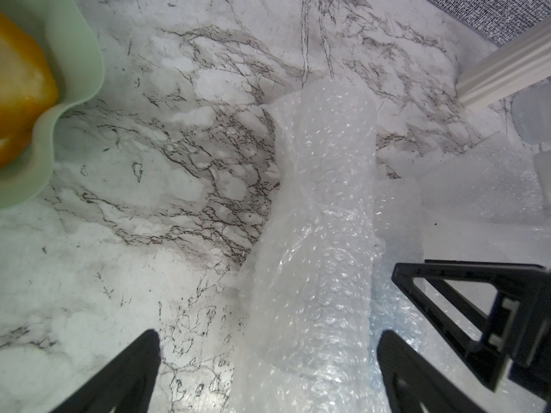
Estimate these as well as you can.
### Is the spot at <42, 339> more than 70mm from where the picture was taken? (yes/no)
Yes.

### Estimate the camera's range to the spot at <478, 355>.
Approx. 130mm.

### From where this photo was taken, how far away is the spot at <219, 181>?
Approx. 213mm.

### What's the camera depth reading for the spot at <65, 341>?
Approx. 157mm.

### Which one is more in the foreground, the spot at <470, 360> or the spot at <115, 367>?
The spot at <115, 367>.

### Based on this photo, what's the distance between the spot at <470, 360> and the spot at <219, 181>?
Approx. 206mm.

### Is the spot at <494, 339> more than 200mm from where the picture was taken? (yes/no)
No.

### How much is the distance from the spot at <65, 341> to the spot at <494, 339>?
Approx. 269mm.

